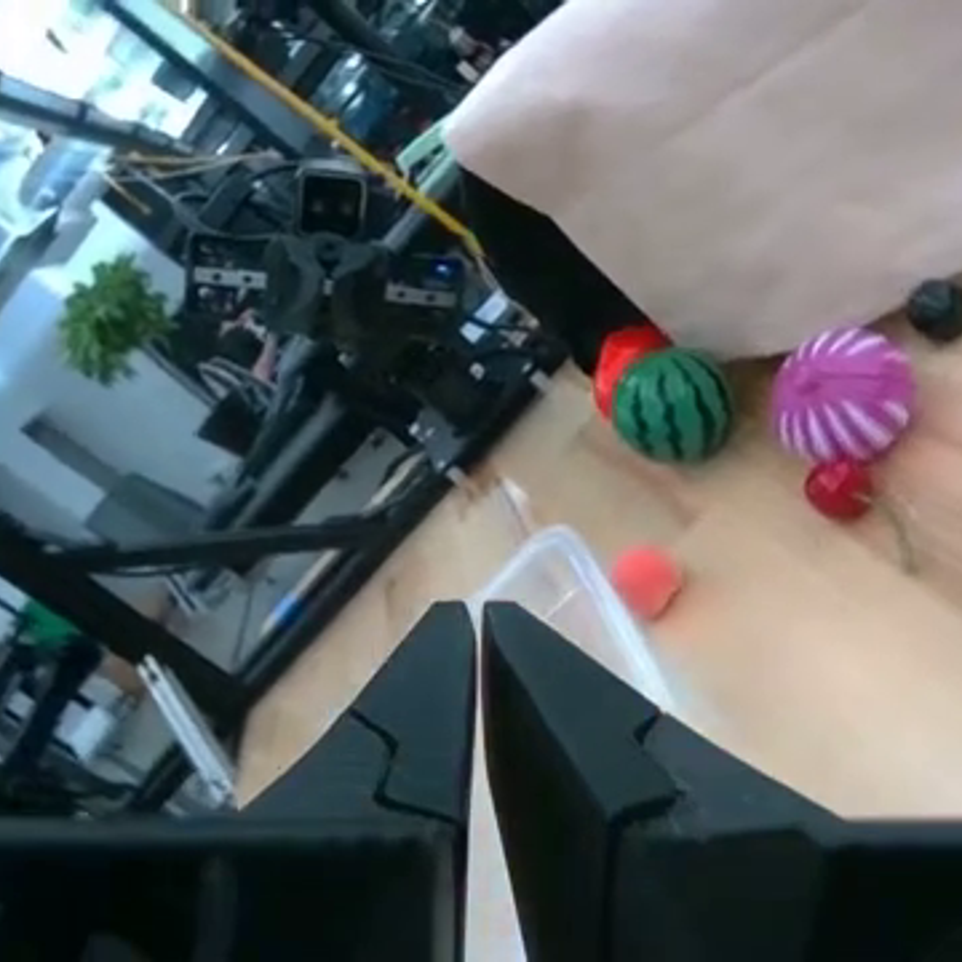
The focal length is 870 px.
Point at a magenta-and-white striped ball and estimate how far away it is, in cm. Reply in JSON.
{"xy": [845, 378], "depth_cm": 34.2}
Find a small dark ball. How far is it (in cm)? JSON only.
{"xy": [939, 303], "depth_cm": 35.8}
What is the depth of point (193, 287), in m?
0.574
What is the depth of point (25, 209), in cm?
435.5
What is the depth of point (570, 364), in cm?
72.4
